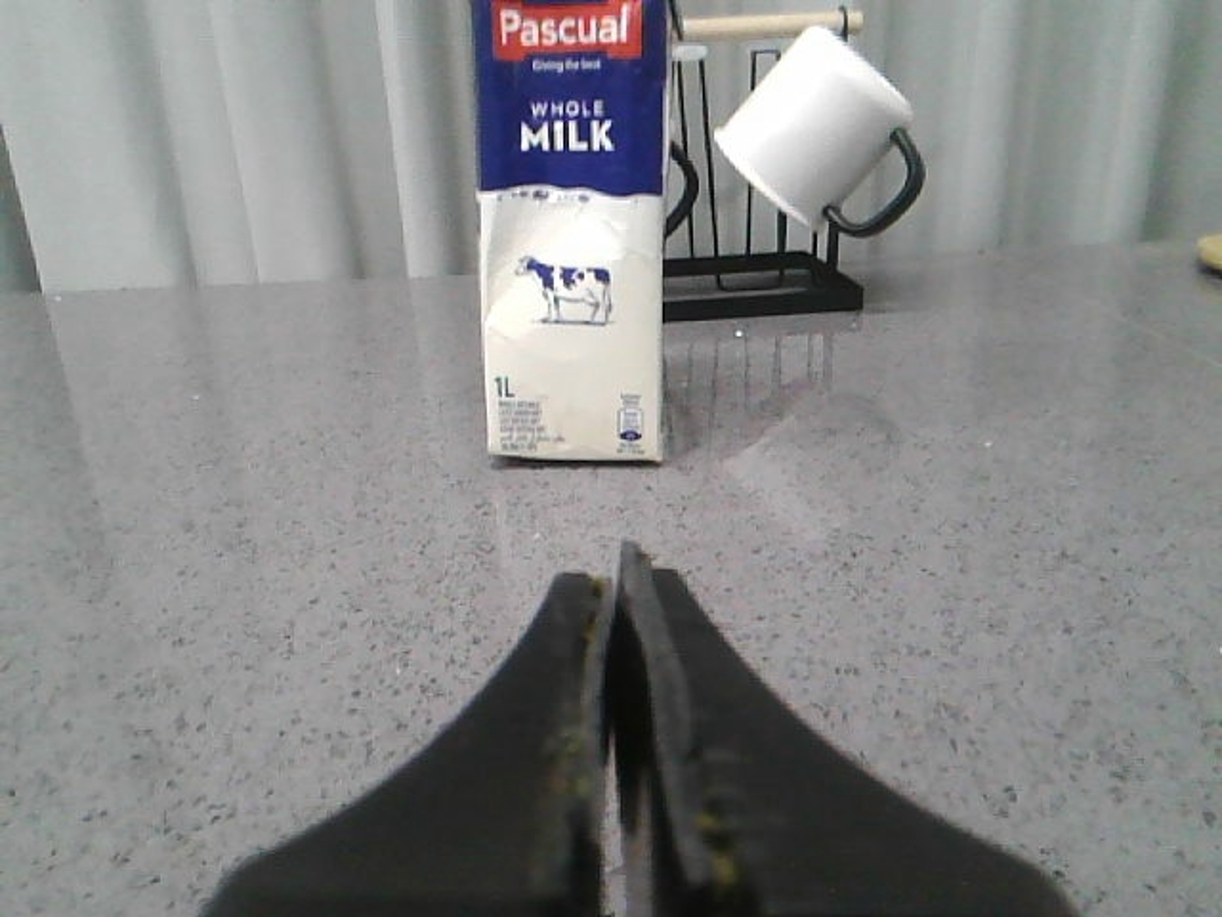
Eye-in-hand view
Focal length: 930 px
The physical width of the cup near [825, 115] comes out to 11.4 centimeters.
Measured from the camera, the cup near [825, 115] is 53.9 centimeters away.
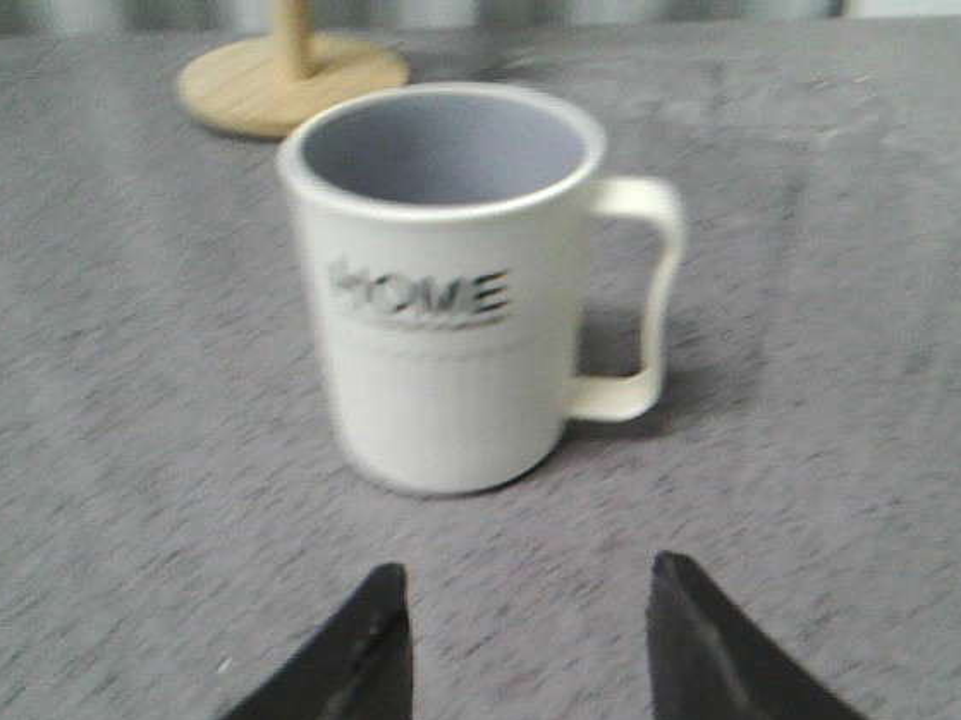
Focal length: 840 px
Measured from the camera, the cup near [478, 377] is 23.1 centimeters away.
